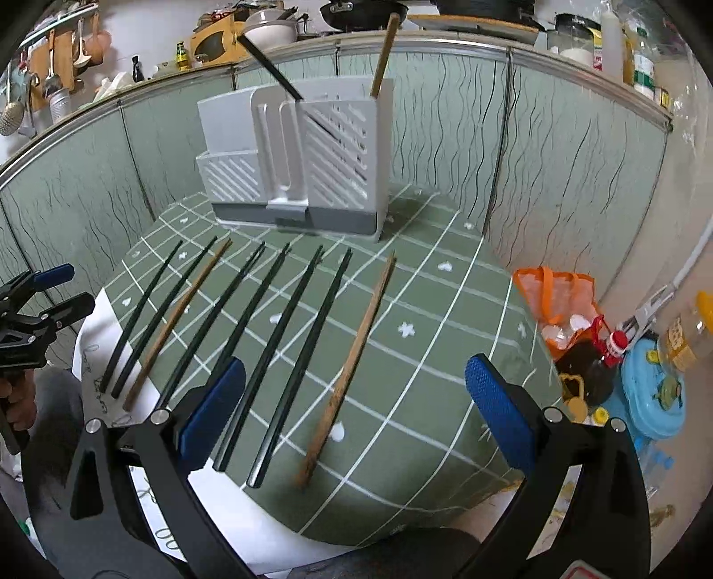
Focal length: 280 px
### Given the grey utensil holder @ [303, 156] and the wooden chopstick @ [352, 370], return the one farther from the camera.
The grey utensil holder is further away.

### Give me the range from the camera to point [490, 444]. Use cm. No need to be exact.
It's roughly 16cm from the lens.

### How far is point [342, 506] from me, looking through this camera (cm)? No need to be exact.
Roughly 13cm.

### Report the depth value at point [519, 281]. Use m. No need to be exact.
Looks like 0.53m.

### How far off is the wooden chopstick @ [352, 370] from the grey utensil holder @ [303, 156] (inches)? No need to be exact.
About 8in apart.

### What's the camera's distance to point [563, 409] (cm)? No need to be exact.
I'd estimate 18cm.

